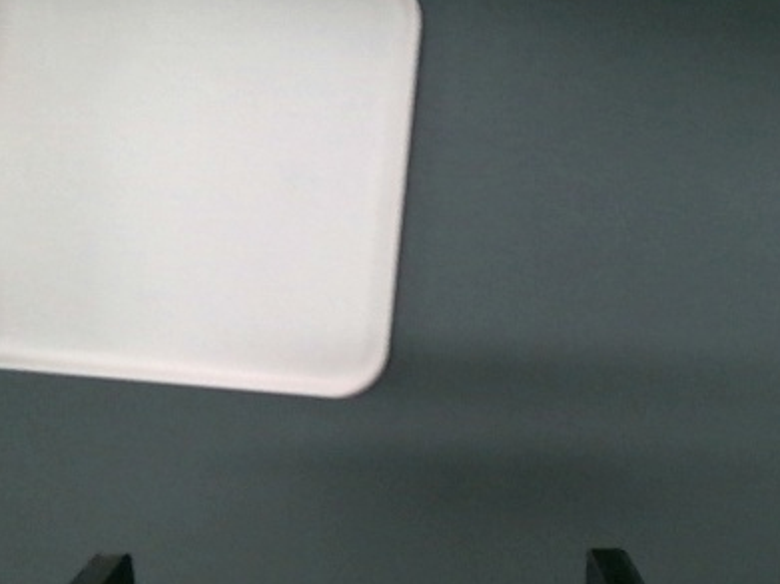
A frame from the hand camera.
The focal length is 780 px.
[request] Do I correct left or right to get aligned with the tray near column 168, row 158?
[reply] left
[request] What is the depth value of the tray near column 168, row 158 in cm?
[reply] 47.7 centimeters
[request] How much up or down, in gripper terms, separates the jaws' aim from the tray near column 168, row 158 in cm?
[reply] up 9.1 centimeters
